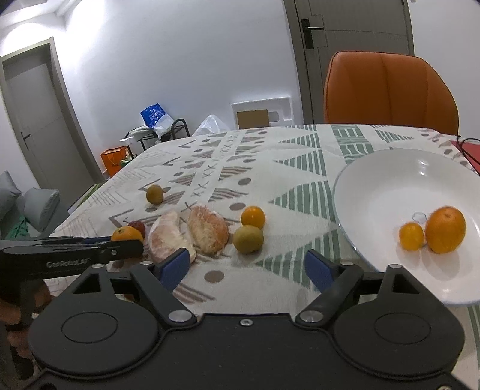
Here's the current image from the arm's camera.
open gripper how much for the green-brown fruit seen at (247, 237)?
about 2.8 cm
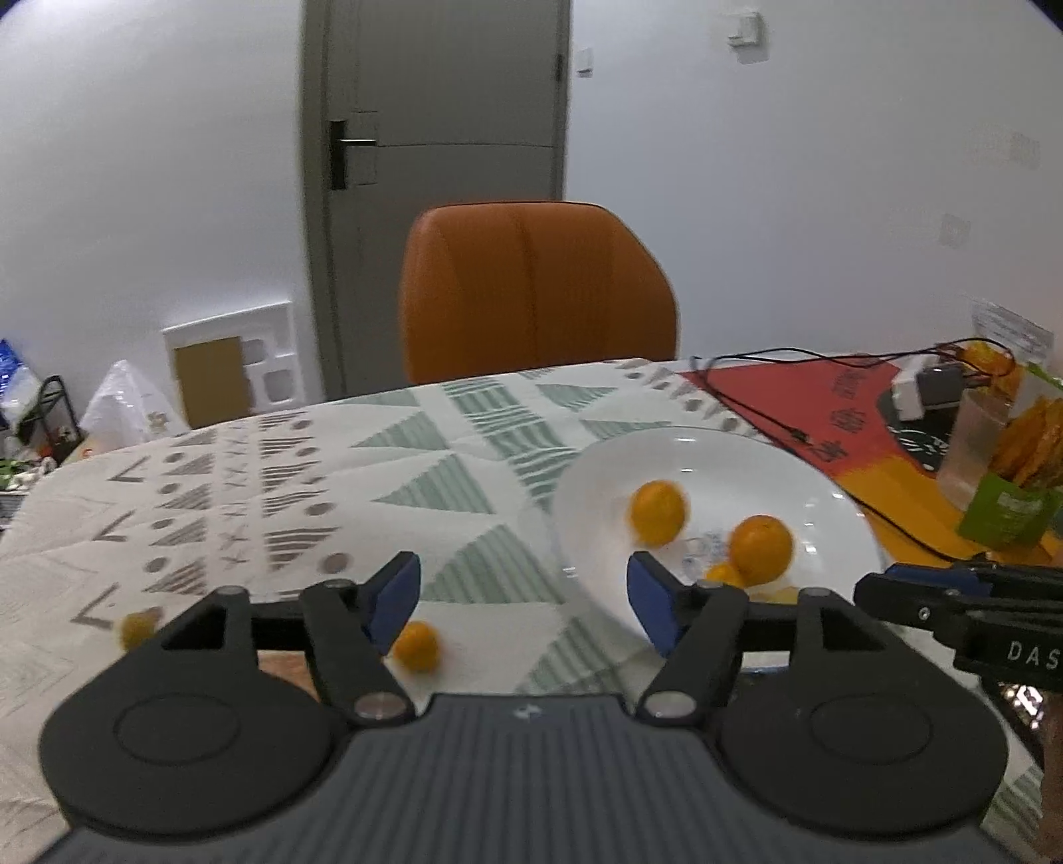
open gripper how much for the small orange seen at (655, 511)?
about 3.6 cm
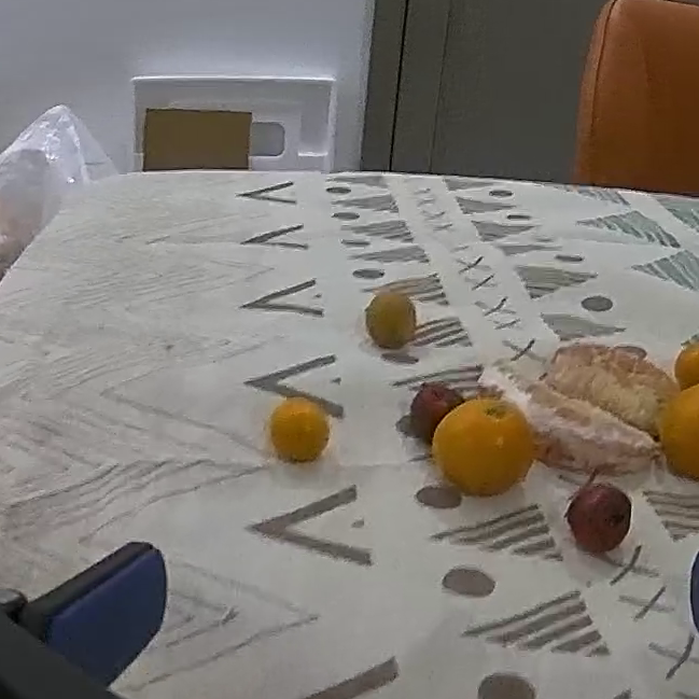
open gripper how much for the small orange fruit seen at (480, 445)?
about 3.8 cm
